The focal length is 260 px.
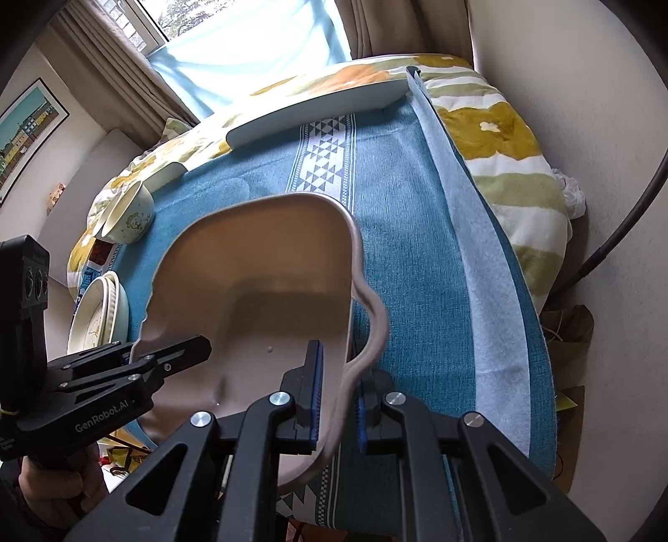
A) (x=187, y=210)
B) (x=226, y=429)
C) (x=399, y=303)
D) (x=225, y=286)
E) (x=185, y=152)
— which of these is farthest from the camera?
(x=185, y=152)

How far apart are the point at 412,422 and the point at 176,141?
5.043ft

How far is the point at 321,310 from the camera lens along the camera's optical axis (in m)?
0.155

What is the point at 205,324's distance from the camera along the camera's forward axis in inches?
6.45

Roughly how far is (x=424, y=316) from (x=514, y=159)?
42.6 cm

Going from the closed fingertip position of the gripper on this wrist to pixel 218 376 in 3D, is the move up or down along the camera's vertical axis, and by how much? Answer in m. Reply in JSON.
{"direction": "down", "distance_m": 0.026}

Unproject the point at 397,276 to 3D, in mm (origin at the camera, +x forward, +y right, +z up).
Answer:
(157, 39, 5)

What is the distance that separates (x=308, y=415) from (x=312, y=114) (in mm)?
317

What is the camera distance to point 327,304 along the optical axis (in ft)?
0.509

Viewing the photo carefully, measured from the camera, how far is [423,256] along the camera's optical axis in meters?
0.156

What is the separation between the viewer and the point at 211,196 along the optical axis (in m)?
0.284

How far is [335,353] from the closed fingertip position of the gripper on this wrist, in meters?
0.015

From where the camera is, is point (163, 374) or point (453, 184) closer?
point (163, 374)

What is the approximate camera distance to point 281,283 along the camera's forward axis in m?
0.169

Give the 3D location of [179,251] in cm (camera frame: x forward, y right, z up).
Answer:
(14.7, -10.3, 2.2)

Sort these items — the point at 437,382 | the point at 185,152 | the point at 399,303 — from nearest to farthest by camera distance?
the point at 437,382
the point at 399,303
the point at 185,152

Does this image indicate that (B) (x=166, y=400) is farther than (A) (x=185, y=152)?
No

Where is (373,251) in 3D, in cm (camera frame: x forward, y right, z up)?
(17.1, 2.6, 2.3)

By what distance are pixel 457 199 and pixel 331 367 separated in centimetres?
12.6

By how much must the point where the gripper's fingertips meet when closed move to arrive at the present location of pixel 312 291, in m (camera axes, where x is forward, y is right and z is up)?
(0.032, -0.015, 0.032)

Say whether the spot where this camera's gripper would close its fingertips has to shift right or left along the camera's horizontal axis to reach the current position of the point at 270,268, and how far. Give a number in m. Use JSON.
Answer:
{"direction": "left", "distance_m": 0.044}

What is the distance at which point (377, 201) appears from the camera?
0.189m

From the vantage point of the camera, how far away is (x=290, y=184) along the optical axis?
23.5 centimetres

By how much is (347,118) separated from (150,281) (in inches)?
12.19

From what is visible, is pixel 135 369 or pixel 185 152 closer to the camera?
pixel 135 369

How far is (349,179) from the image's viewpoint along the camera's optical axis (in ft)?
0.690

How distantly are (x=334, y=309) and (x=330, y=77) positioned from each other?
0.977m
